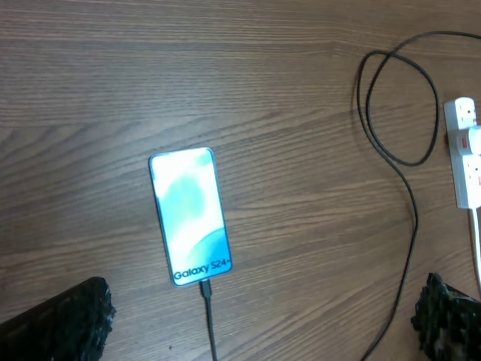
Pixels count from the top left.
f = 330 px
Q: the phone how wide
a: 0.046 metres
b: 0.073 metres
c: 0.189 metres
d: 0.118 metres
A: b
Q: Pick the farther one: the phone or the white adapter near <468, 135>.
a: the phone
b: the white adapter
A: b
Q: Whats the length of the phone
a: 0.082 metres
b: 0.156 metres
c: 0.566 metres
d: 0.297 metres
A: b
